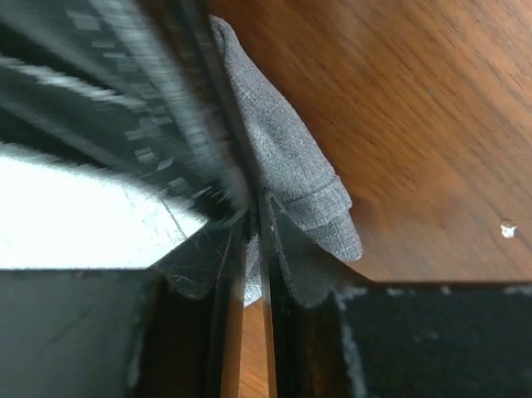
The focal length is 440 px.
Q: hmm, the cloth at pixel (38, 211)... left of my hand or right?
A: left
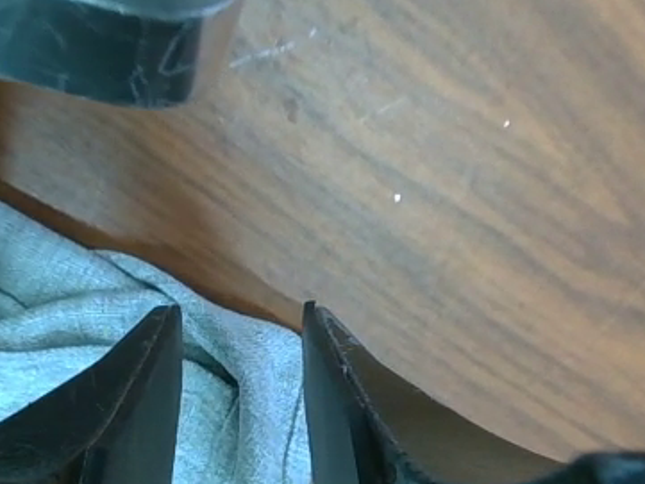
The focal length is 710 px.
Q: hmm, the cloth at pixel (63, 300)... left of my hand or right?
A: left
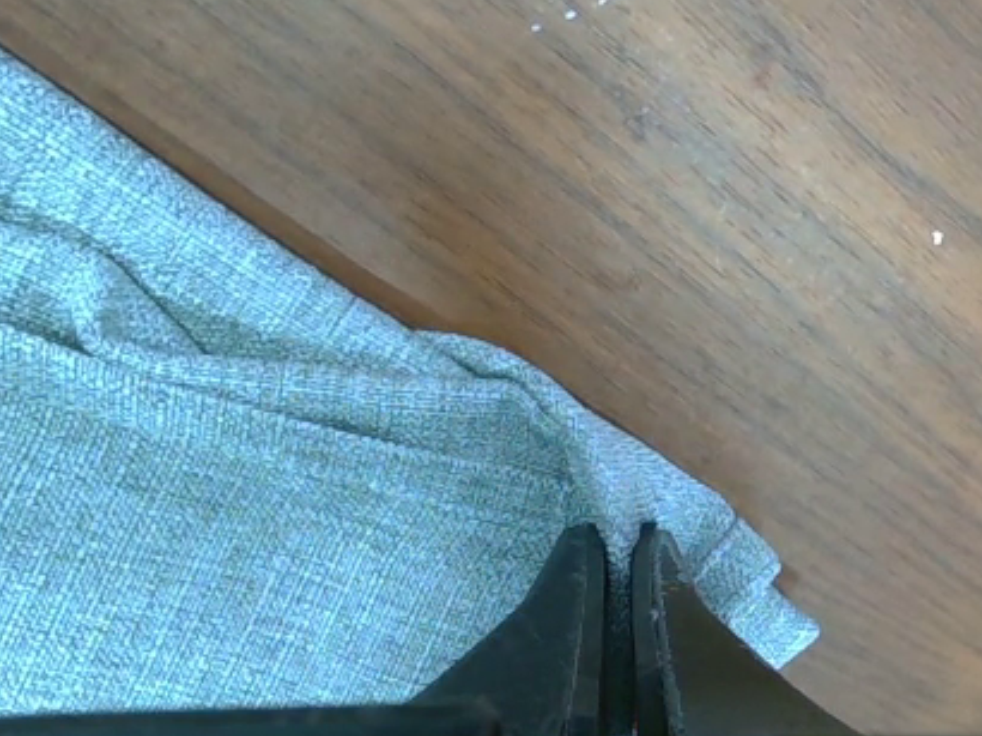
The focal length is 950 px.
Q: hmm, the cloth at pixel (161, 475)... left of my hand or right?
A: left
